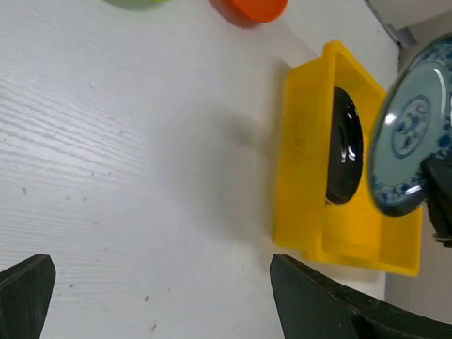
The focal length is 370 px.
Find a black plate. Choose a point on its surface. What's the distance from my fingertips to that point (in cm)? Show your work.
Where the fingertips would meet: at (160, 262), depth ≈ 14.9 cm
Black plate: at (346, 153), depth ≈ 47.2 cm
Forward = object depth − fingertip depth = 47.2 − 14.9 = 32.3 cm
Right of the fingertips ≈ 22.7 cm
Down from the fingertips ≈ -10.5 cm
Straight-line distance = √(forward² + right² + down²) = √(32.3² + 22.7² + (-10.5)²) = 40.9 cm
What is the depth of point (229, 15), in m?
0.37
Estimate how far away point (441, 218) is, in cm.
35.7
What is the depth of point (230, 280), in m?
0.38
